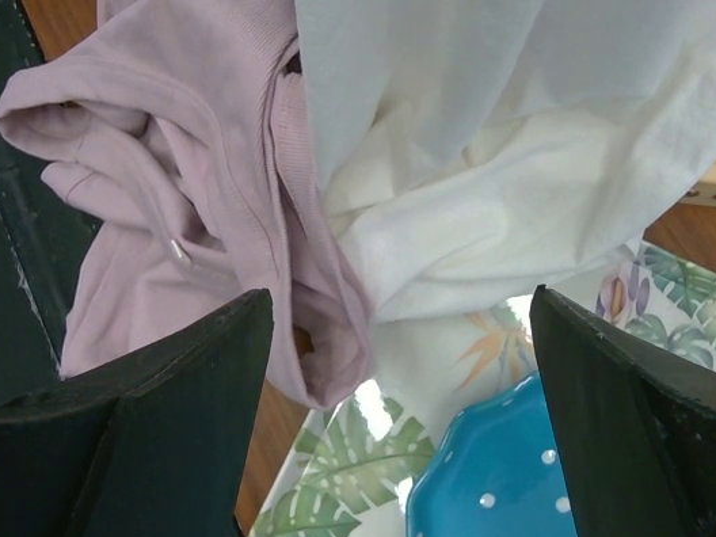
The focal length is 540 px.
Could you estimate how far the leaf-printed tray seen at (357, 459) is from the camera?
0.31 m

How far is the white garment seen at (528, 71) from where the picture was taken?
0.23 m

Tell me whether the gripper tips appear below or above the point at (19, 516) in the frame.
above

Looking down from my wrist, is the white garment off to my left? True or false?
false

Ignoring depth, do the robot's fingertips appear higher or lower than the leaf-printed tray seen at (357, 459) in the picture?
higher

